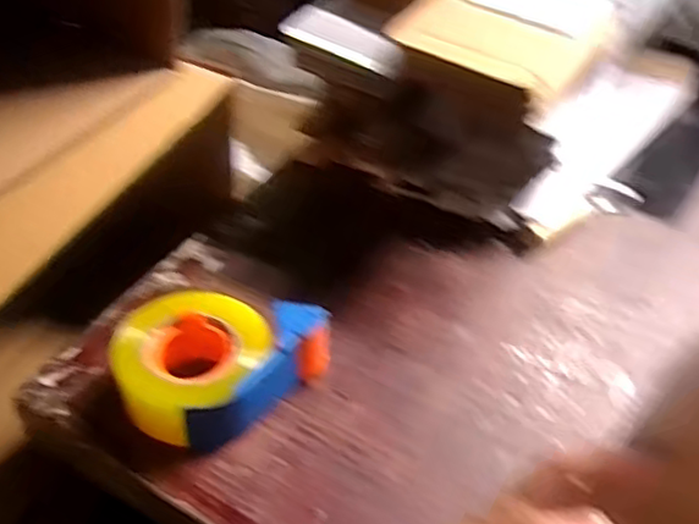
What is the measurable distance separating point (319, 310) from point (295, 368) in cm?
5.6

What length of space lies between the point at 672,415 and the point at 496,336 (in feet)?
1.132

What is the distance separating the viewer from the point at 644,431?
318 millimetres

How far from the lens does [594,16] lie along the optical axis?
713 millimetres

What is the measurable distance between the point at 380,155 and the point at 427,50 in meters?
0.119

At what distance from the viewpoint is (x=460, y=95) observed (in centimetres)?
72.4

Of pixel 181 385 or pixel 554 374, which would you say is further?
pixel 554 374

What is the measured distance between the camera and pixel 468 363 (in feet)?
2.073

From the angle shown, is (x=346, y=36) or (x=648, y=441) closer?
(x=648, y=441)

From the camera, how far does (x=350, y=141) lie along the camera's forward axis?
78.1 cm

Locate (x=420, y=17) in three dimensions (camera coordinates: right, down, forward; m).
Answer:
(0.060, -0.221, 0.712)

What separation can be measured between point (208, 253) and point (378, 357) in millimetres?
206

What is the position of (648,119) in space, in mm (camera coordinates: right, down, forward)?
(325, -153, 894)

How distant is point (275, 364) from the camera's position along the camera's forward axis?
0.543m

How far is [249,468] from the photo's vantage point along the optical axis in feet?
1.748

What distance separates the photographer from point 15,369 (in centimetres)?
67.3

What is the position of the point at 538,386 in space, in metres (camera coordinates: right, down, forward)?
(0.153, 0.105, 0.615)

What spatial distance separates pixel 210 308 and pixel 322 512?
0.193 meters

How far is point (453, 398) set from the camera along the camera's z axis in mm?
599

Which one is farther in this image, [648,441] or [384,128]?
[384,128]

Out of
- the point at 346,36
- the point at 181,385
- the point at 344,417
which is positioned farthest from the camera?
the point at 346,36

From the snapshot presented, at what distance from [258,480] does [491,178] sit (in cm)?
39.6

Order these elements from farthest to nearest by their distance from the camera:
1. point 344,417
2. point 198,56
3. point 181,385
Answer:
point 198,56 > point 344,417 > point 181,385
